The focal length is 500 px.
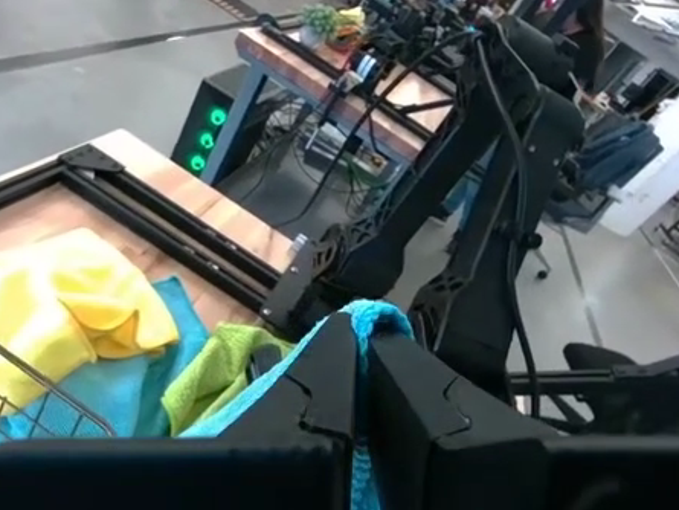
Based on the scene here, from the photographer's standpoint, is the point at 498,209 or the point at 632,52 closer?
the point at 498,209

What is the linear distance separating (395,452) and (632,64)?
5.678 metres

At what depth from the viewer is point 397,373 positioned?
0.251ft

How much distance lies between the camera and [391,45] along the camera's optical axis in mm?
1437

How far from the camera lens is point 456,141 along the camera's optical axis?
486mm

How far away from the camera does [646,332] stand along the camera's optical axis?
3823 mm

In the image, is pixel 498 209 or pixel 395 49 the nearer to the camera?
pixel 498 209

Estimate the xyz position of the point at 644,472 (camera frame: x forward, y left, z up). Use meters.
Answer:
(0.036, -0.022, -0.016)

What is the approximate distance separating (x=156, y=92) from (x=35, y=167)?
238.8 centimetres

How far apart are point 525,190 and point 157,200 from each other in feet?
1.516

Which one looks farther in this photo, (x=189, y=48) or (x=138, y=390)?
(x=189, y=48)

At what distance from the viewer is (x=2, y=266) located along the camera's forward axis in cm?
41.9

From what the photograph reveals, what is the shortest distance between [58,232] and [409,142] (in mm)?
1141

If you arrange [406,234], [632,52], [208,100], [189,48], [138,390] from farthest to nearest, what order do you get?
[632,52], [189,48], [208,100], [406,234], [138,390]

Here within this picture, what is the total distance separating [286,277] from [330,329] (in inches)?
22.49

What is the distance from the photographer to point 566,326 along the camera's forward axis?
3229mm

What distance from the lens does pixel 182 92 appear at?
114.07 inches

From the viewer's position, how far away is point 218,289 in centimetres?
61.6

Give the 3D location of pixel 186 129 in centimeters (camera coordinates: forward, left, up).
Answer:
(207.6, 65.3, 53.8)

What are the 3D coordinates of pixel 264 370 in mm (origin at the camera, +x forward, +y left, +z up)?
(522, 80, -122)

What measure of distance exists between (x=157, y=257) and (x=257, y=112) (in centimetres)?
140.3

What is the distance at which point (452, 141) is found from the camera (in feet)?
1.602

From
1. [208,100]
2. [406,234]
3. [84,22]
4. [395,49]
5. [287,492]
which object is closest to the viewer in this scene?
[287,492]
